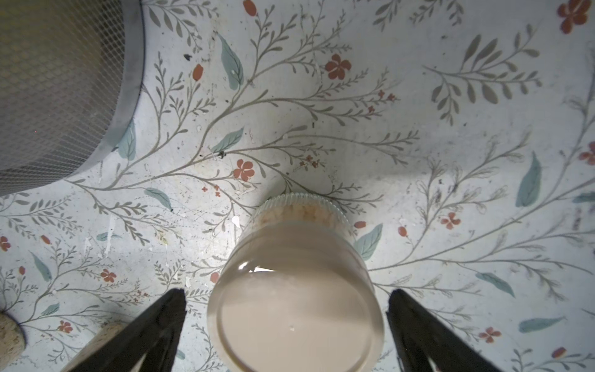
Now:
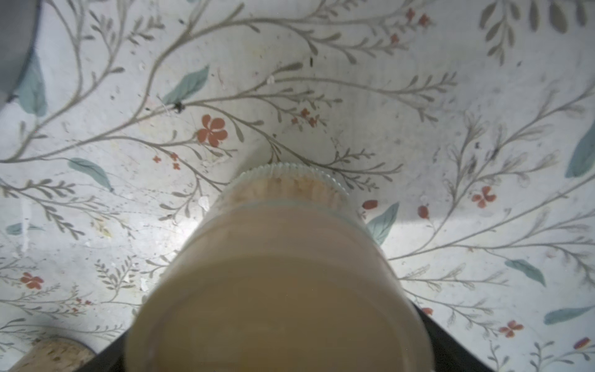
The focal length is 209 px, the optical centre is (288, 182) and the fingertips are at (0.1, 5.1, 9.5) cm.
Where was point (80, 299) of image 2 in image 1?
[140, 291]
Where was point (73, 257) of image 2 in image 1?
[139, 258]
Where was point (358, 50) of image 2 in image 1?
[345, 117]
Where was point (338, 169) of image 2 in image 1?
[334, 198]
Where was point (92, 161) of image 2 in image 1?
[160, 190]
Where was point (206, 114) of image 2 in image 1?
[240, 159]
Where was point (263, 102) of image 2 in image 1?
[279, 151]
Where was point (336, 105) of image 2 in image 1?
[331, 153]
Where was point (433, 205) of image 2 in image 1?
[410, 226]
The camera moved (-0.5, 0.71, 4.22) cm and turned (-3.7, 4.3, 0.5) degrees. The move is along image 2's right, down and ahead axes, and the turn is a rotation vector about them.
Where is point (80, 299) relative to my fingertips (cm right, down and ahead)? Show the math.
Same point in image 1: (140, 291)
Lens distortion: small
With the camera's turn undone = (140, 291) rotated by (3.7, -4.3, -0.5) degrees = (121, 281)
Shift in x = 121 − 80 = 41 px
Pixels from centre = 121 − 288 = -167 px
Depth = (focal length × move right − pixels from centre × move ahead) ÷ shift = (209 × (-0.5) − (-167) × 4.22) ÷ 41 = (-104.5 − (-704.74)) ÷ 41 = 600.24 ÷ 41 = 14.6 cm
Right of the camera ≈ -14.6 cm
Down from the camera ≈ 7.6 cm
From the fingertips = (right, down, depth) − fingertips = (-14.6, 7.6, 14.6) − (0.1, 5.1, 9.5) = (-14.7, 2.5, 5.1) cm
Would closing now pinch that exact spot? no
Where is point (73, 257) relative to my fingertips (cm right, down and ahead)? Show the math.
Same point in image 1: (139, 258)
Lens distortion: small
With the camera's turn undone = (139, 258) rotated by (3.7, -4.3, -0.5) degrees = (118, 248)
Shift in x = 118 − 73 = 45 px
Pixels from centre = 118 − 288 = -170 px
Depth = (focal length × move right − pixels from centre × move ahead) ÷ shift = (209 × (-0.5) − (-170) × 4.22) ÷ 45 = (-104.5 − (-717.4)) ÷ 45 = 612.9 ÷ 45 = 13.6 cm
Right of the camera ≈ -14.0 cm
Down from the camera ≈ 4.6 cm
From the fingertips = (right, down, depth) − fingertips = (-14.0, 4.6, 13.6) − (0.1, 5.1, 9.5) = (-14.1, -0.5, 4.1) cm
Would closing now pinch that exact spot? no
